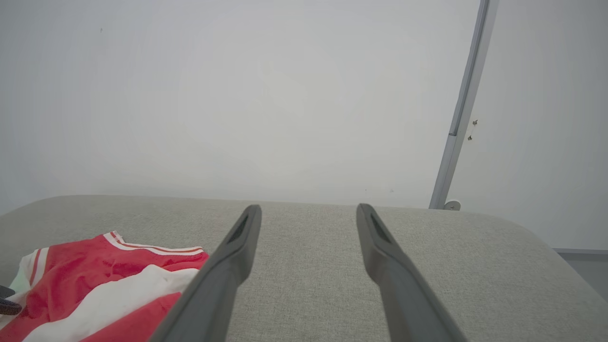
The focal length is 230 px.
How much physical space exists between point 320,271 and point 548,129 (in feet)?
2.249

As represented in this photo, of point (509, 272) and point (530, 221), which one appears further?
point (530, 221)

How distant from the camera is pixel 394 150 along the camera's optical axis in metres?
0.561

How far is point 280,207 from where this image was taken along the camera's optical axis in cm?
45.5

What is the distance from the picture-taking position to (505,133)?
1.912 feet

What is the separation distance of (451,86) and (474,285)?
390mm

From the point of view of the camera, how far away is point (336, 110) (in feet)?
1.752

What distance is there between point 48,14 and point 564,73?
3.892 feet

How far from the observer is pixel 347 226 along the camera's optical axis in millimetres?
397

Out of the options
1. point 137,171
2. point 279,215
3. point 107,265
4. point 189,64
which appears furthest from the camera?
point 137,171

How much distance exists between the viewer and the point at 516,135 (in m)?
0.583

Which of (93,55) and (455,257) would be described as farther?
(93,55)

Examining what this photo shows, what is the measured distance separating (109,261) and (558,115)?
95.0cm

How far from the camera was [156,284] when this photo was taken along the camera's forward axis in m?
0.215

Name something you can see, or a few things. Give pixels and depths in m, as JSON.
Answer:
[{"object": "garment", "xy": [90, 270], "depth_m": 0.289}, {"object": "slanted grey post", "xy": [462, 104], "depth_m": 0.554}, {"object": "pale wall", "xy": [237, 94], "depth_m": 0.536}]

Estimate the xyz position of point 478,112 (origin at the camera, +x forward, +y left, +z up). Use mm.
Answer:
(567, -425, 142)

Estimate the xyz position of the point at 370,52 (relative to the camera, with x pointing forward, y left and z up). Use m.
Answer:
(0.479, -0.137, 0.241)

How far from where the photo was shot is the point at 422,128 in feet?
1.750
